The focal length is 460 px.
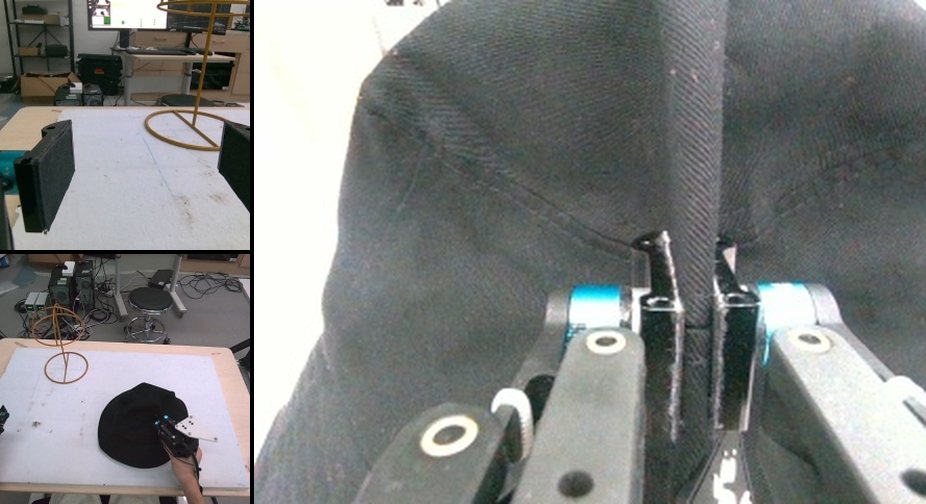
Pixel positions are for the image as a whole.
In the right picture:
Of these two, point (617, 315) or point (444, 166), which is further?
point (444, 166)

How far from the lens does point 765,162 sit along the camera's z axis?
0.113 meters

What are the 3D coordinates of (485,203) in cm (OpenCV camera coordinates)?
(-2.8, -1.3, 12.6)

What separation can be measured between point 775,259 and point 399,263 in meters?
0.104

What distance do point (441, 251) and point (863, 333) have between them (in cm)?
11.5

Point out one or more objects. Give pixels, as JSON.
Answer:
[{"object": "hat", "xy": [505, 159]}]

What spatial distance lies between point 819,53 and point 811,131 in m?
0.018

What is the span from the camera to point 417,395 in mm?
133

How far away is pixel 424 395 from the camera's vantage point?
0.425 feet

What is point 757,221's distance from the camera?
0.392 feet

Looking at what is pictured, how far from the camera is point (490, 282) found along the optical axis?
12.7cm

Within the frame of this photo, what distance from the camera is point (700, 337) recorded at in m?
0.081

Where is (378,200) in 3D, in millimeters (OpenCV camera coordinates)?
(-57, -14, 130)

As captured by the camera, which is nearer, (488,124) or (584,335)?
(584,335)

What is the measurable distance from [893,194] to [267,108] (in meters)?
1.940

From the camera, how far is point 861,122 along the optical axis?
10.7 cm

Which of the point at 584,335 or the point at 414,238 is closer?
the point at 584,335

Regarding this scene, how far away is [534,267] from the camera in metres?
0.119
